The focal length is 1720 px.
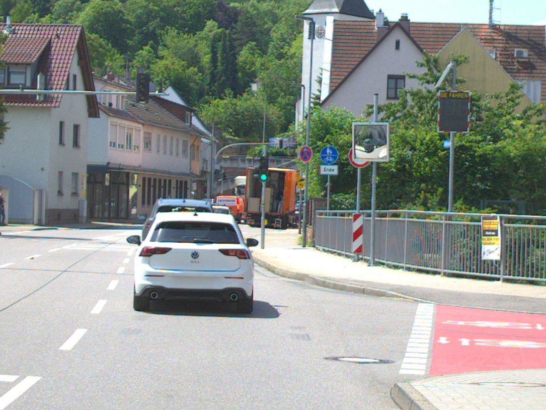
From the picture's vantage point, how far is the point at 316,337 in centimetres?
2126

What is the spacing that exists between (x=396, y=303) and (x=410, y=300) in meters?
1.02

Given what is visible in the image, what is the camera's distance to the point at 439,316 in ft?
85.5

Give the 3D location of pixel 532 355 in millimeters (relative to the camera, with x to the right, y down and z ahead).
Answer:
(3045, 1759, 20175)

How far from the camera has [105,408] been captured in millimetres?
13170

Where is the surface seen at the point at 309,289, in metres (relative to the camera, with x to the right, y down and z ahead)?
(0.66, 1.52, 31.13)

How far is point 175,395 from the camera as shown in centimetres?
1420

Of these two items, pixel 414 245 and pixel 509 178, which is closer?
pixel 414 245

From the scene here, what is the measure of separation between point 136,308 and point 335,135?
38.4 meters

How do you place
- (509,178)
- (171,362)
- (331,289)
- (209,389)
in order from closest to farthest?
(209,389) < (171,362) < (331,289) < (509,178)

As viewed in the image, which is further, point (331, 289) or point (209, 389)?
point (331, 289)

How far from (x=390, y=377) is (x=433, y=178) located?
4395 cm

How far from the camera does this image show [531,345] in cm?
2165

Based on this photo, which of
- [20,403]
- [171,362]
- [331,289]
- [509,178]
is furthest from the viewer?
[509,178]

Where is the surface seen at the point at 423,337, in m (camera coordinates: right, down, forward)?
(1.95, 1.69, 22.19)

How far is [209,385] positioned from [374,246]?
29.0 meters

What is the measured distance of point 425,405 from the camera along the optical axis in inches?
527

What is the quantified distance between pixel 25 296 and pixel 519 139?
35.8 m

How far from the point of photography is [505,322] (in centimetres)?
2539

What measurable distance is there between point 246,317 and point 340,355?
5.15m

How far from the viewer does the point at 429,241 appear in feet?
121

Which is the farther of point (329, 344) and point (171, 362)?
point (329, 344)

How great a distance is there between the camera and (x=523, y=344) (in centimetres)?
2176
